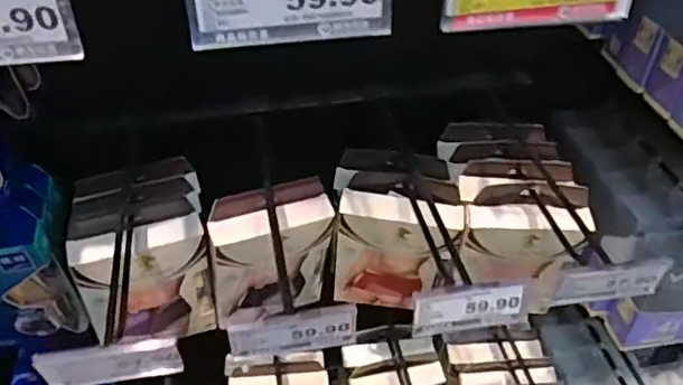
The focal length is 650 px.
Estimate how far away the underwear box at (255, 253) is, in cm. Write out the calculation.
Edge pixels: (318, 177), (222, 327)
Physical span: about 20.1 cm
Span in the image = sqrt((318 - 222)^2 + (327 - 177)^2) = 178 px
Distance = focal length * physical span / span in the image = 650 * 20.1 / 178 = 73.4 cm
